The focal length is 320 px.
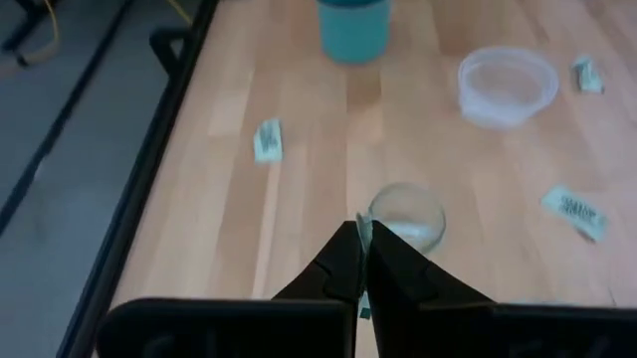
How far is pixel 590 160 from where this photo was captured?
36.7cm

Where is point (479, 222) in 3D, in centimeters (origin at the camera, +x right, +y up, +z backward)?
(16.7, -4.2, -34.0)

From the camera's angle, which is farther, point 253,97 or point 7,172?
point 7,172

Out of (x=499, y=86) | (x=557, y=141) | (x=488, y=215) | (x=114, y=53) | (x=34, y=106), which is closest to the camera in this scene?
(x=488, y=215)

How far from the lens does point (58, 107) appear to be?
1678mm

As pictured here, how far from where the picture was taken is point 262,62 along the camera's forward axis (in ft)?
1.643

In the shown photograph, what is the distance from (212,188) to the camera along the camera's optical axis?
0.387 meters

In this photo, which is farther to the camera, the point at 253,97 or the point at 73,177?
the point at 73,177

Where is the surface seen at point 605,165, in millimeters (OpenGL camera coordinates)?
(323, 19, -362)

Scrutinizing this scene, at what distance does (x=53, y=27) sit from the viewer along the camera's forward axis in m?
2.082

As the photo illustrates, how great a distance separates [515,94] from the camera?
0.410 m

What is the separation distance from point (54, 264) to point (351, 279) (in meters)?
1.586

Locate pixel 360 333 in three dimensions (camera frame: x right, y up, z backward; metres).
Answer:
(0.036, -0.138, -0.294)

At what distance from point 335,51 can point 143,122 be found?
1.435 m

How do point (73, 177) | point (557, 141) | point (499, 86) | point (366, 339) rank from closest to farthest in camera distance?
point (366, 339), point (557, 141), point (499, 86), point (73, 177)

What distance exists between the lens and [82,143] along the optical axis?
1.542 m

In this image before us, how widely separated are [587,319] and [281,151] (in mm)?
381

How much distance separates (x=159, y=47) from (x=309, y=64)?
25.1 cm

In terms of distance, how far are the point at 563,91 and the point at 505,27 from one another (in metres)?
0.148

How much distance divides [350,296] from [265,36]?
0.550 m

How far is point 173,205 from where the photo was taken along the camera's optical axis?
0.378m

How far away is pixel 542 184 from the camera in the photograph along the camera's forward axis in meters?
0.357
